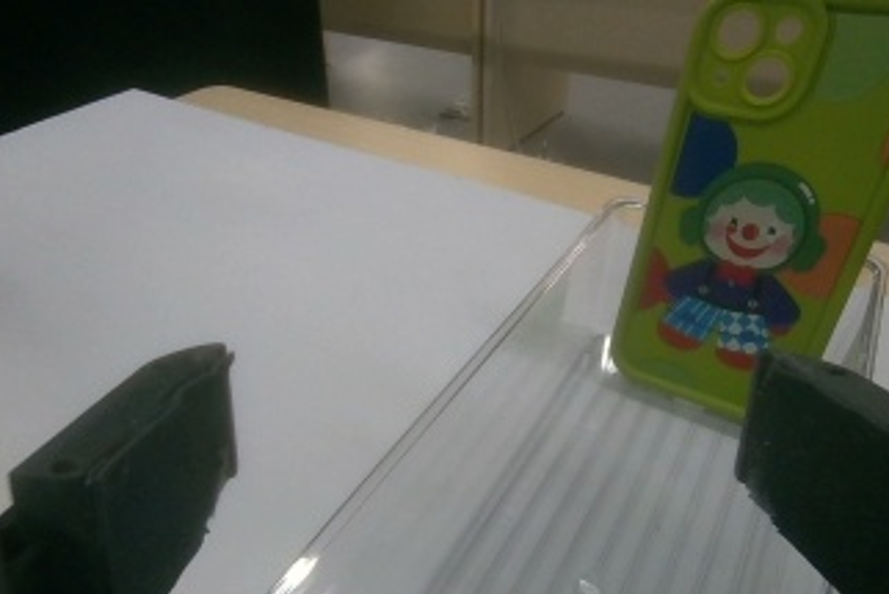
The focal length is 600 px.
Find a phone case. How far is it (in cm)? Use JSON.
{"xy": [788, 208], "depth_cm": 21.0}
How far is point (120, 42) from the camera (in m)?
1.03
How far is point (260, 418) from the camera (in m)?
0.27
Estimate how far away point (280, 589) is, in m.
0.20
